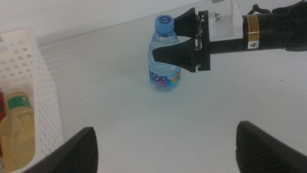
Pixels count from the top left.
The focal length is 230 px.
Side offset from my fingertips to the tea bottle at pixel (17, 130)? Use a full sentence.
The left/right gap between the gripper fingers and the tea bottle at pixel (17, 130) measures 22.2 centimetres left.

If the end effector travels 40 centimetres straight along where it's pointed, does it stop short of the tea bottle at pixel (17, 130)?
no

